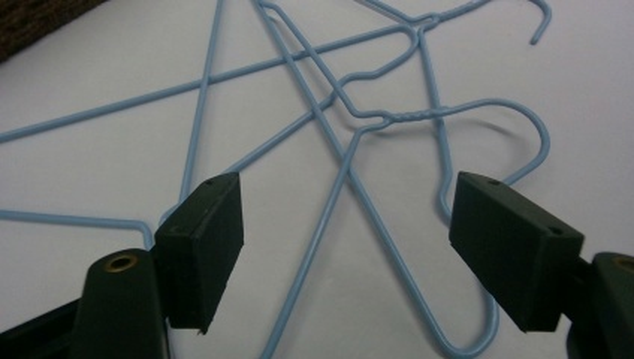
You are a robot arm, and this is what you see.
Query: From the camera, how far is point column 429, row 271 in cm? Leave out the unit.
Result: 15.8
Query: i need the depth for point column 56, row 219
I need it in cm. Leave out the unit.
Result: 18.8
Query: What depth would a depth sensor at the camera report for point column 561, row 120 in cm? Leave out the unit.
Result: 19.5
